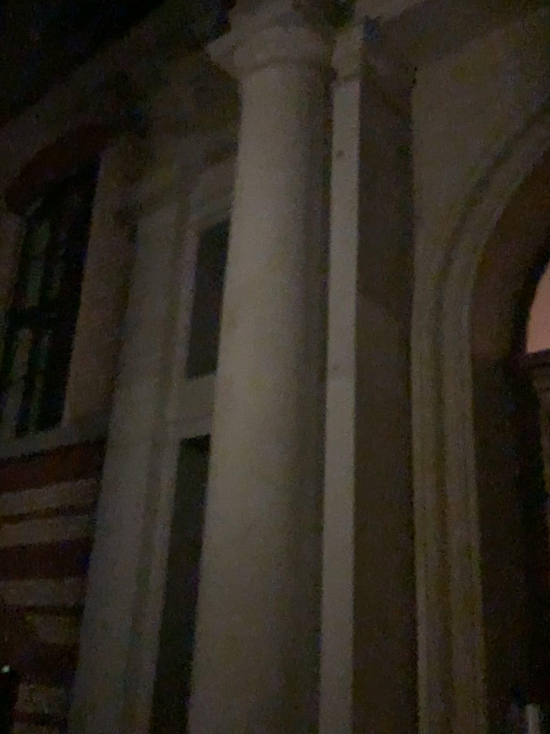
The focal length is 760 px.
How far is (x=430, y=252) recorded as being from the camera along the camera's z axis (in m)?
4.58

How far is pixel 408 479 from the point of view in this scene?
4.15 meters

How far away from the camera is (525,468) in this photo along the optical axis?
4.32m

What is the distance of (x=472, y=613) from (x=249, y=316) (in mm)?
1919

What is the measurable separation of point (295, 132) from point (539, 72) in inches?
58.0

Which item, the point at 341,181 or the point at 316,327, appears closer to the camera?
the point at 316,327

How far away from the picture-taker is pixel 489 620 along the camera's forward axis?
13.0 feet

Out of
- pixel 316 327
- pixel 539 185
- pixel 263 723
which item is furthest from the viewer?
pixel 539 185

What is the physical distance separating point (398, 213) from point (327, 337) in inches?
43.8

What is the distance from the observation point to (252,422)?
3.90 m

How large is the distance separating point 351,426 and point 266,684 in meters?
1.37

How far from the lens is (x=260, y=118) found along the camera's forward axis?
466 centimetres

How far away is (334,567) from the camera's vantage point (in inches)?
147

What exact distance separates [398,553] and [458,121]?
2722 millimetres

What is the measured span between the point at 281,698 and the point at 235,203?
2712 mm

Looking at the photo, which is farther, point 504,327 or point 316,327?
point 504,327

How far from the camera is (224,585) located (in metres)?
3.61

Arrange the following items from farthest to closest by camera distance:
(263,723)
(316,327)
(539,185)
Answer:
(539,185) → (316,327) → (263,723)

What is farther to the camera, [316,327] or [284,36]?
[284,36]

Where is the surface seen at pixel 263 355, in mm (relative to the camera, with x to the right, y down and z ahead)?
(-60, -62, 4027)

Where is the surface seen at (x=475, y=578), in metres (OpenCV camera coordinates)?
(1.04, 1.10, 3.97)

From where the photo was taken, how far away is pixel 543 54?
450 centimetres

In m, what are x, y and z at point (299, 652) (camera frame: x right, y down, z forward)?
(0.11, 1.32, 3.53)
